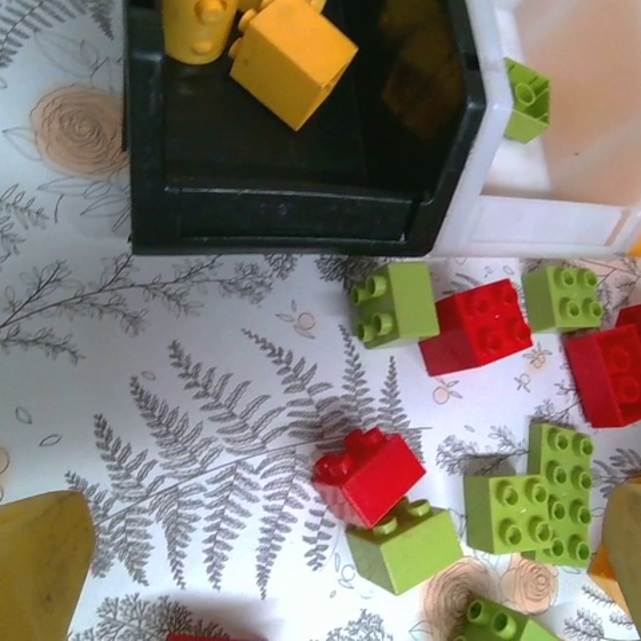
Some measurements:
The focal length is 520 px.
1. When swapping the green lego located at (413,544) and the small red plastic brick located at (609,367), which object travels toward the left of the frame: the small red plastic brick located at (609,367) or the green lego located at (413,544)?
the small red plastic brick
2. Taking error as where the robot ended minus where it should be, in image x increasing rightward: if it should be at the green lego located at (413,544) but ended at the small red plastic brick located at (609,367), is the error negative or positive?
positive
